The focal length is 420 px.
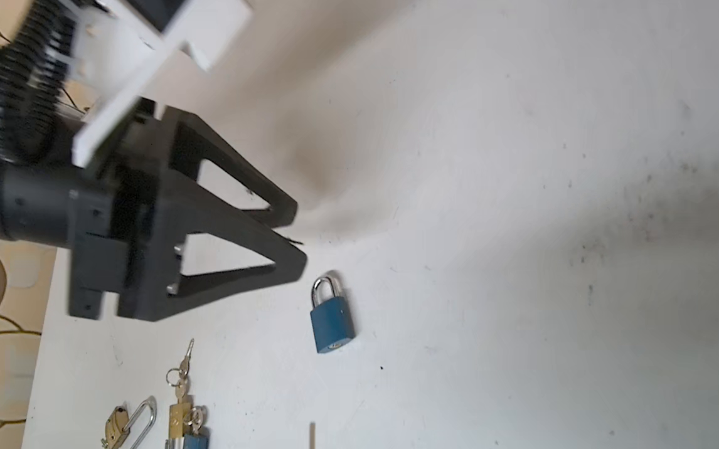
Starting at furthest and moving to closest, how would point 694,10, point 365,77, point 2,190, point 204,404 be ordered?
point 204,404, point 365,77, point 694,10, point 2,190

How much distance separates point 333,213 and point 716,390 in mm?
191

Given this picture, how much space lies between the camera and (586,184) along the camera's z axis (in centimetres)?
18.6

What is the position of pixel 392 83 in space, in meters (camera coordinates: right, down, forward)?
(0.019, -0.080, 0.270)

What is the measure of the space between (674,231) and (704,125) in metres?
0.037

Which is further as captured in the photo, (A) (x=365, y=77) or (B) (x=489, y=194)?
(A) (x=365, y=77)

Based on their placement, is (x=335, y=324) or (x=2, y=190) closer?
(x=2, y=190)

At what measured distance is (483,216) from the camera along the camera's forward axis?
0.209 meters

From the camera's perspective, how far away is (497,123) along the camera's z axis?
0.219 metres

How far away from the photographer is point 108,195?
15.1cm

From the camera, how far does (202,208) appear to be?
17.2cm

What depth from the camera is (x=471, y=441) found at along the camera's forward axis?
7.29 inches

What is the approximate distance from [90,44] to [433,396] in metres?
0.205

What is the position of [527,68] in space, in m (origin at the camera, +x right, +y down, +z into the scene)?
(0.078, -0.068, 0.216)

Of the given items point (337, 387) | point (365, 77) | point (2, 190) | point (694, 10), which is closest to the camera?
point (2, 190)

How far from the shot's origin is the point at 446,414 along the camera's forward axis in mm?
195

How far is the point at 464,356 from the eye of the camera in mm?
197

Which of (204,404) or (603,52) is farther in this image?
(204,404)

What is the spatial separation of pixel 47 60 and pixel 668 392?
9.87 inches

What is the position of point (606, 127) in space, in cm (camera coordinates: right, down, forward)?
(9.9, -3.6, 18.7)

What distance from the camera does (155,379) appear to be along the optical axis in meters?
0.366

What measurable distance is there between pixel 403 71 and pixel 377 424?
191 mm

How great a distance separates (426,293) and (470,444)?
67mm
